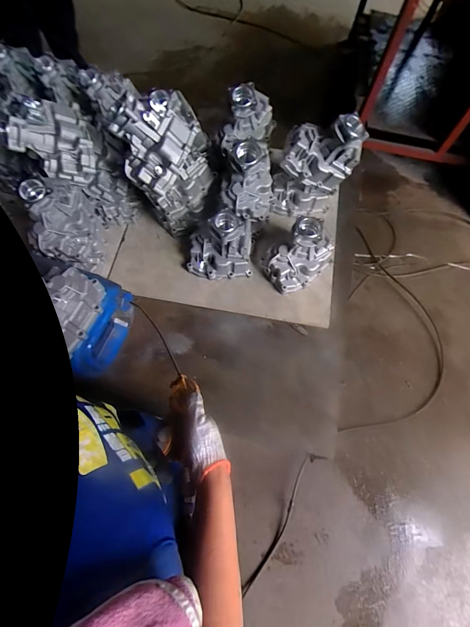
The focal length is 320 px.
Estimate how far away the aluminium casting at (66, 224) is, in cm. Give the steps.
Endpoints: (61, 180), (61, 260)
True size ~ 25.7 cm
Size in the image = 260 - 180 = 80 px
Distance = focal length * true size / size in the image = 320 * 25.7 / 80 = 102.8 cm
